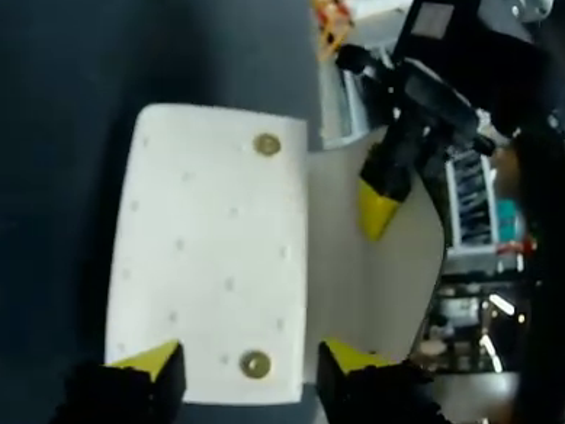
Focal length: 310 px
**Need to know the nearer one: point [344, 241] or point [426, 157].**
point [426, 157]

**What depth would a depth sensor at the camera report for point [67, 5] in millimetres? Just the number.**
174

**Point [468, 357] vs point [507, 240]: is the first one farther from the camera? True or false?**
True

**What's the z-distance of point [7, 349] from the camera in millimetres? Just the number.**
125

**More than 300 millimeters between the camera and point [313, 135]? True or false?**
True

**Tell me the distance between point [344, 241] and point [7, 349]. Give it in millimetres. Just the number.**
252

